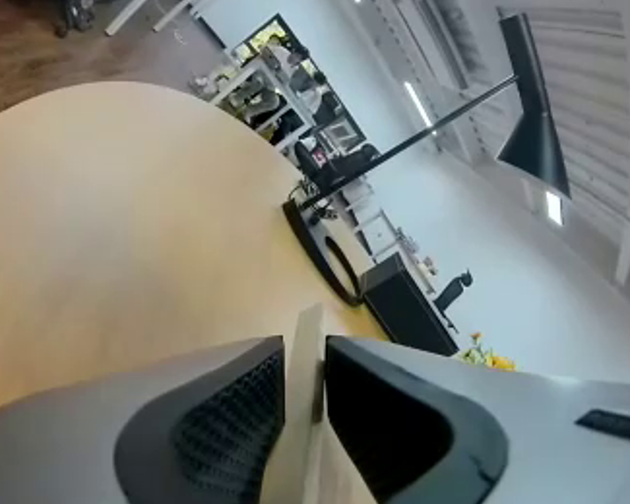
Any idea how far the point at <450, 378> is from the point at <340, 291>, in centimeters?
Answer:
40.3 cm
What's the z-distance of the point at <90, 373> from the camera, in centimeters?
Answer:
11.9 cm
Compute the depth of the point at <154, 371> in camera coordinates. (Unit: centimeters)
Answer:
7.9 cm
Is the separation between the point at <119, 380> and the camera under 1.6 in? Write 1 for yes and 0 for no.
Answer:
0
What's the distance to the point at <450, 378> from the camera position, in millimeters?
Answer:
77 mm
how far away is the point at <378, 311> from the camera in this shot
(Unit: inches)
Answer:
21.5 in
